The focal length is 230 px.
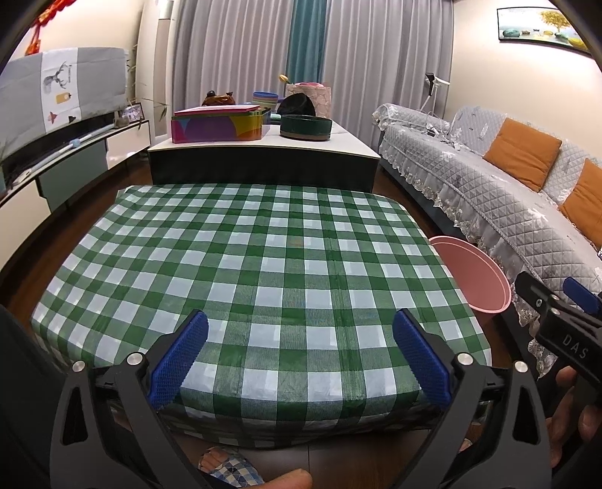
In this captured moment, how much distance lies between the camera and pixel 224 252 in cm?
33.3

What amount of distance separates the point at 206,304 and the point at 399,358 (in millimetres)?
230

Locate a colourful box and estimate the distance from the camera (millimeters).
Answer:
[220,125], 481 millimeters

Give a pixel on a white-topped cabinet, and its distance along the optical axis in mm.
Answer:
(263,150), 492 mm

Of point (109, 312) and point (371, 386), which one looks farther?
point (109, 312)

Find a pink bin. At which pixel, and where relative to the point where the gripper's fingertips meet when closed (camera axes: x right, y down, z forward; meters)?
(478, 278), offset (0.461, 0.051, 0.339)

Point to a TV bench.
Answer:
(58, 161)

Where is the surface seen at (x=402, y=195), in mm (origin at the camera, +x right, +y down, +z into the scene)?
(672, -333, 1415)

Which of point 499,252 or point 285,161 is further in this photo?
point 499,252

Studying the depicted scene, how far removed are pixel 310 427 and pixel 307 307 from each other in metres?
0.140

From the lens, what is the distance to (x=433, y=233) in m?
1.049

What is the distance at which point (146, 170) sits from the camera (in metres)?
1.454

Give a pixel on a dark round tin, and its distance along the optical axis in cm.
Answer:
[306, 126], 53.7 cm

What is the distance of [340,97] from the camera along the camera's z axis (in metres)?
1.866

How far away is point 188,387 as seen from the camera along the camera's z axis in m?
0.169

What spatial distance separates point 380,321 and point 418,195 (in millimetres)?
1145

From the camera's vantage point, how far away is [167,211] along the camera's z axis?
0.413 metres

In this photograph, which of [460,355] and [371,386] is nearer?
[460,355]

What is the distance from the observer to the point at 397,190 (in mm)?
1472

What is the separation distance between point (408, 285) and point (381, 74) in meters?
2.306

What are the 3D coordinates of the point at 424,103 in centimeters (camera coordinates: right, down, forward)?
(124.4, -143.1, 176.5)

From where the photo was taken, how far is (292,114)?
2.660 feet
